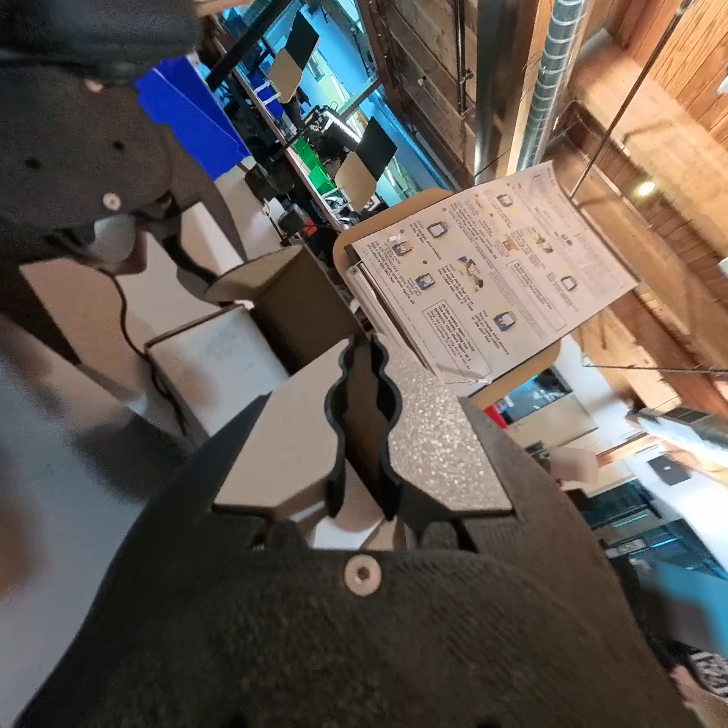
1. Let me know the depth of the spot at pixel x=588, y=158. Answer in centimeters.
379.1 centimeters
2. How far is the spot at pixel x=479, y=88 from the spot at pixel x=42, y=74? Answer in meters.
3.960 meters
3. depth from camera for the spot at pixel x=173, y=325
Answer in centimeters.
28.7 centimeters
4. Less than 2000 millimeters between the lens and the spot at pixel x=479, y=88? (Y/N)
N
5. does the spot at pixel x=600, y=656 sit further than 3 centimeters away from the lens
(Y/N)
Y
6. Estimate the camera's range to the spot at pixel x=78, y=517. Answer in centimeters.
15.7 centimeters
